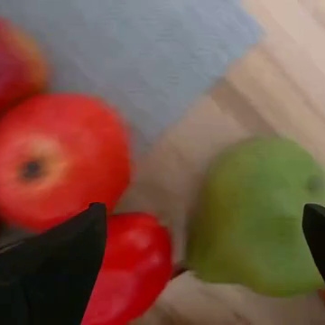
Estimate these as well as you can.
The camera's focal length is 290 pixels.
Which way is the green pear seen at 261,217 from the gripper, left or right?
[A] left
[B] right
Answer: B
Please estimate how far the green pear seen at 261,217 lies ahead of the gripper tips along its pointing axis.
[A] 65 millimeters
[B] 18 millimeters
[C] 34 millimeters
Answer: B
